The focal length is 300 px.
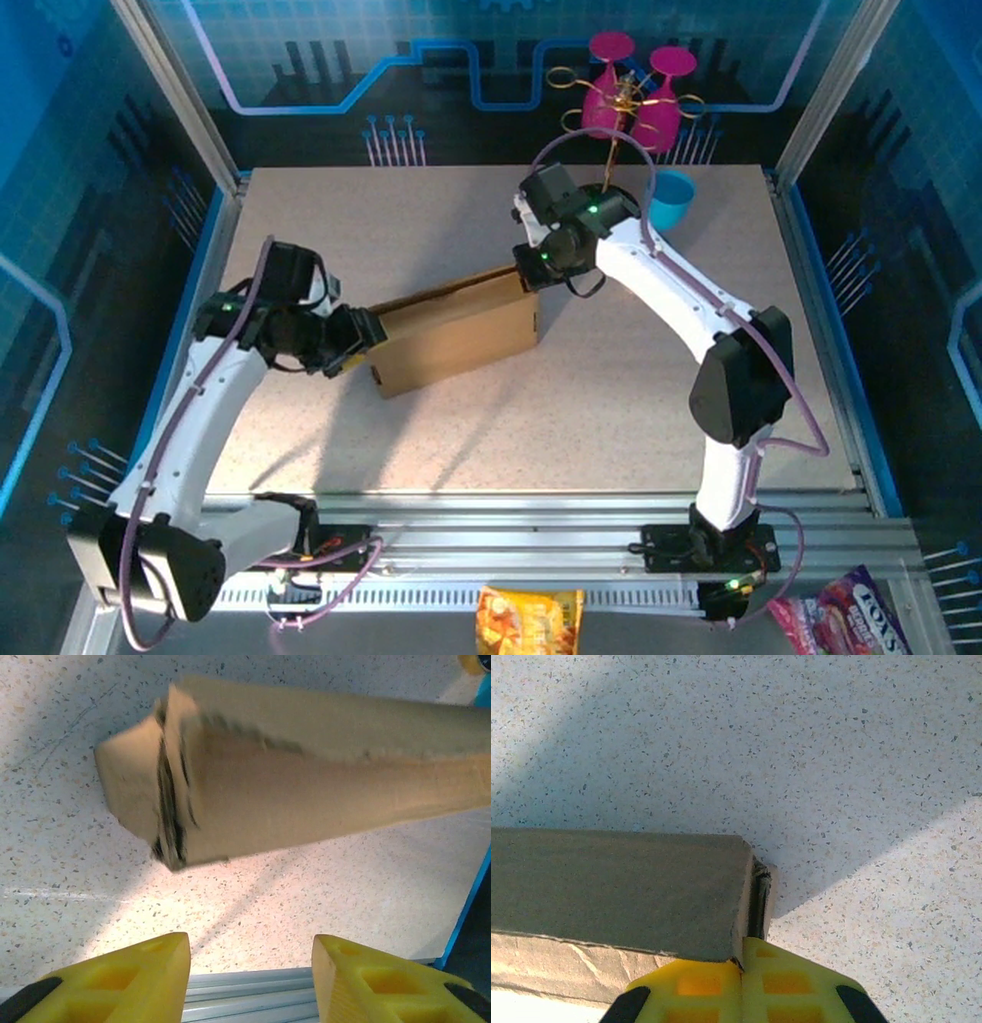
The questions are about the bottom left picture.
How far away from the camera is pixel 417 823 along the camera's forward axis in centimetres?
47.4

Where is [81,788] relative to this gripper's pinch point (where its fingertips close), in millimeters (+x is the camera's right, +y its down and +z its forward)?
(-124, -71, 127)

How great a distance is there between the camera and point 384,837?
437mm

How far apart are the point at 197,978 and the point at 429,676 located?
0.476m

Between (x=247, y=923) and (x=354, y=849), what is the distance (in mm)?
181

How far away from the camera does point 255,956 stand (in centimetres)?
36.4

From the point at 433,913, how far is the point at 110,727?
65.2 cm

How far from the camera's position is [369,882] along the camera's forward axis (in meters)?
0.449

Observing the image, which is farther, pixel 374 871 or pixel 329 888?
pixel 374 871

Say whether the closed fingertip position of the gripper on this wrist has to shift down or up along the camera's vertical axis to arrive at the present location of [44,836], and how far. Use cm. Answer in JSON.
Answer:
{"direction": "up", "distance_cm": 3.6}

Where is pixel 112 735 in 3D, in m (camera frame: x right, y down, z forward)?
(-0.099, -0.077, 0.221)

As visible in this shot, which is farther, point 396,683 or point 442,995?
point 396,683

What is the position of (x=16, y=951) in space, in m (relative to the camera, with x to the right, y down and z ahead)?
(-0.176, 0.087, 0.227)

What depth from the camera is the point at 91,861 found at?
23.8 cm

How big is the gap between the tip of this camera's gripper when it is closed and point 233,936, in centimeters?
25.7

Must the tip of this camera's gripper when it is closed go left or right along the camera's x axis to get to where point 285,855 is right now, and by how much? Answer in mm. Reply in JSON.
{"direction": "right", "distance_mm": 45}

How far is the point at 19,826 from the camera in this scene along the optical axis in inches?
8.16

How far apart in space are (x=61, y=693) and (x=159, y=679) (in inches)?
2.71

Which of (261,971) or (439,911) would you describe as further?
(439,911)

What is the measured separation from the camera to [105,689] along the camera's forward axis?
0.694ft

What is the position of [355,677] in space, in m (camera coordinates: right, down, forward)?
(0.121, -0.178, 0.326)

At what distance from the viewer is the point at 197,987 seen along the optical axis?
1.084 ft

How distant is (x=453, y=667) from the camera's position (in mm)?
411

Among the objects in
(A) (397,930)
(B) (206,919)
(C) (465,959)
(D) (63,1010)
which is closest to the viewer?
(D) (63,1010)

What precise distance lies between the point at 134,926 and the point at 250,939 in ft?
0.456

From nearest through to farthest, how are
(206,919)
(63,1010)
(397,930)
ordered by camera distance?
(63,1010) → (206,919) → (397,930)
